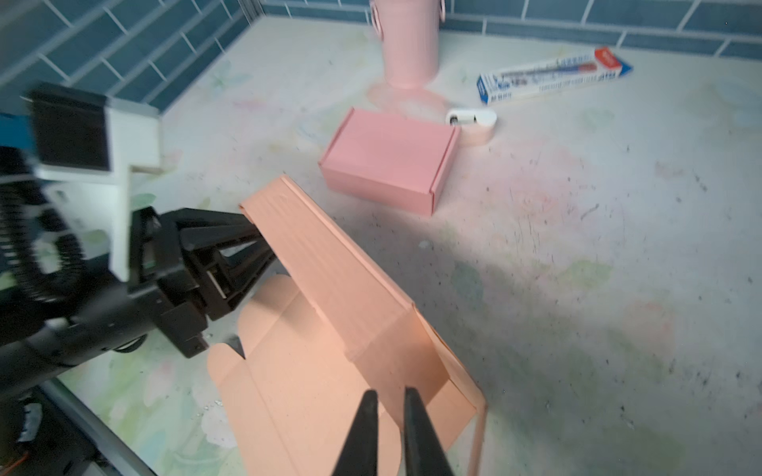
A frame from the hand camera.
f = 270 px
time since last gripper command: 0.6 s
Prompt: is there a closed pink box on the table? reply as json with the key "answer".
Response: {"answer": "yes"}

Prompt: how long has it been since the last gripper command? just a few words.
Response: 0.6 seconds

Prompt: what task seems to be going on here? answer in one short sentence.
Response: a robot seems to be folding a cardboard box together.

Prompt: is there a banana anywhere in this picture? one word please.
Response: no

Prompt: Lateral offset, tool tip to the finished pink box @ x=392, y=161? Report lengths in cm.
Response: Right: 1.0 cm.

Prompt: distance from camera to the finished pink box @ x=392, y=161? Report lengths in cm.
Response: 32.3 cm.

